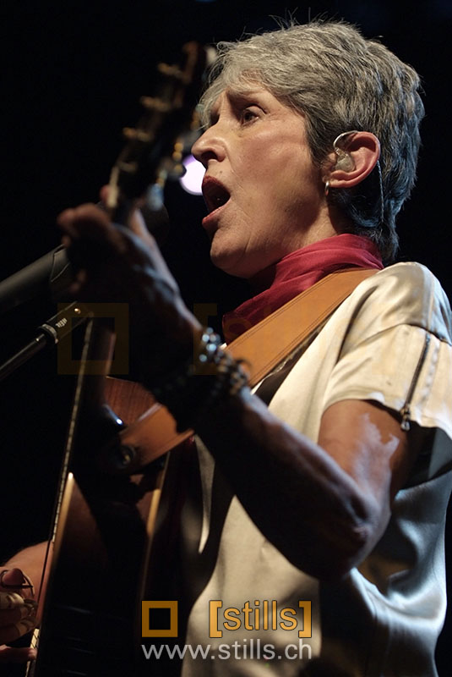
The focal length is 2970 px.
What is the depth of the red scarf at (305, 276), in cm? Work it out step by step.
Edge pixels: (222, 325), (376, 248)
Physical size ≈ 15.6 cm
Size in the image = sqrt((376 - 222)^2 + (325 - 248)^2) = 172 px
Depth = focal length * physical size / size in the image = 2970 * 15.6 / 172 = 269.4 cm
